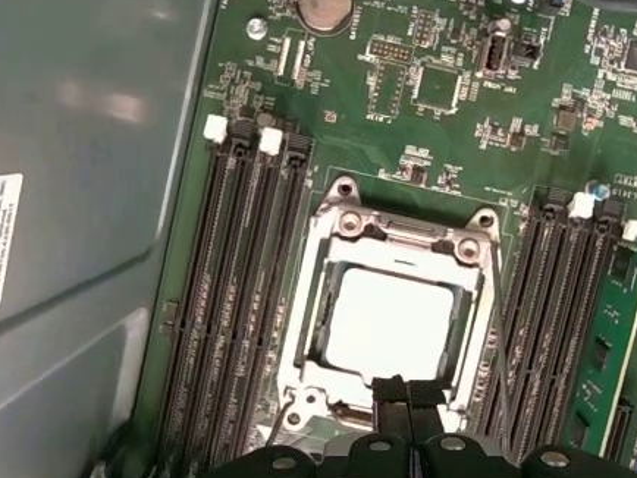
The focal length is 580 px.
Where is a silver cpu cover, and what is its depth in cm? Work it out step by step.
Position in the image: (395, 293)
Opposite edges: (292, 297), (485, 341)
Size in the image = sqrt((485 - 292)^2 + (341 - 297)^2) = 198 px
Real size: about 7.8 cm
Distance = focal length * real size / size in the image = 580 * 7.8 / 198 = 22.8 cm
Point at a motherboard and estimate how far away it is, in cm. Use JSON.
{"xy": [512, 194], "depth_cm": 22.5}
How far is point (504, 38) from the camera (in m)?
0.210
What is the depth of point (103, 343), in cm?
20.1
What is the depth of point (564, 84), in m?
0.223
